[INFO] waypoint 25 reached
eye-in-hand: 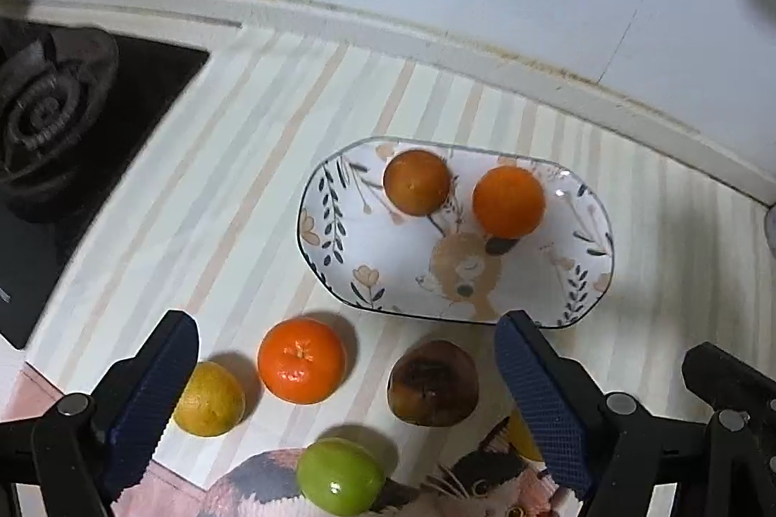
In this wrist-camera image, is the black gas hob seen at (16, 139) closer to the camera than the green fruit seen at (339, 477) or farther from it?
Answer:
farther
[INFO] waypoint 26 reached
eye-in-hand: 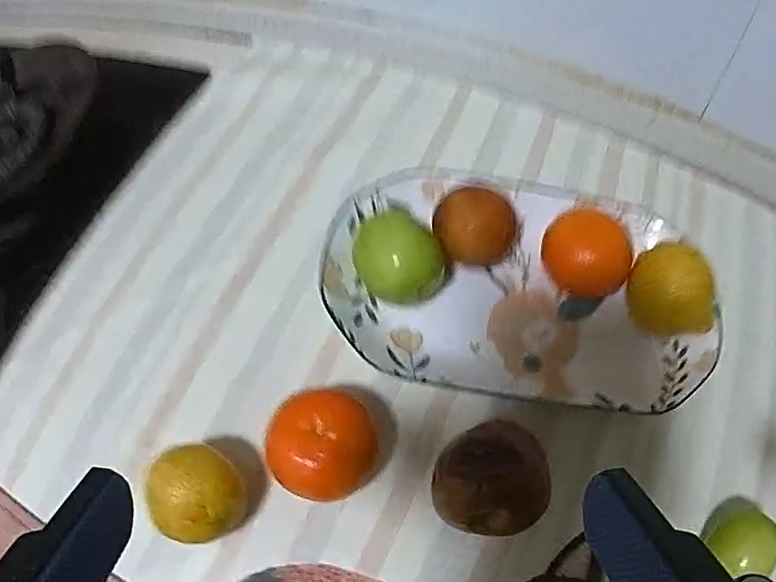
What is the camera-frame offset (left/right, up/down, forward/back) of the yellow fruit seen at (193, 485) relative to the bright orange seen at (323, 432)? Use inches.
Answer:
left 2.7, down 1.1, back 0.5
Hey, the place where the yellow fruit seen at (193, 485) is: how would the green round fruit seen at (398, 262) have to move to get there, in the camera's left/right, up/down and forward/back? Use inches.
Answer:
left 4.4, down 4.8, back 2.0
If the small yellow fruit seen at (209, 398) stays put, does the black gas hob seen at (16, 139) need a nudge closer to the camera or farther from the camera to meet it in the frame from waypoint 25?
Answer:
closer
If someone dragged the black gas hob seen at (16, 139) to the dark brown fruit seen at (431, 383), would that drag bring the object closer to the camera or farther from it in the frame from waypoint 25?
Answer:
closer
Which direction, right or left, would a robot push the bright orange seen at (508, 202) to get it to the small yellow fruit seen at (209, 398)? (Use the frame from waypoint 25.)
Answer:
left
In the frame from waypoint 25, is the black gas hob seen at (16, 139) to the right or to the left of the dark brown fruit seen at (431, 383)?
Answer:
left
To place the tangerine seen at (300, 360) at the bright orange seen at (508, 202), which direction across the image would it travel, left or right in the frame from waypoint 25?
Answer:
right
